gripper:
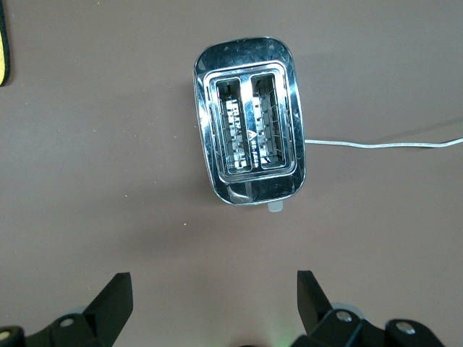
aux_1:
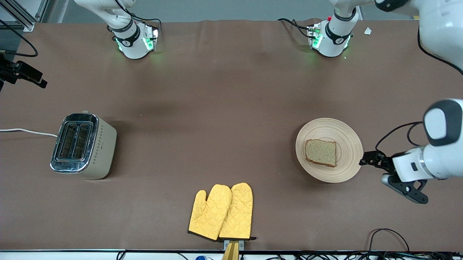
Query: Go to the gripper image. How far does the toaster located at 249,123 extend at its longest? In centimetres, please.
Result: 24.7 cm.
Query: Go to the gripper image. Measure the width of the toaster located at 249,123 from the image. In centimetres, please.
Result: 15.5 cm.
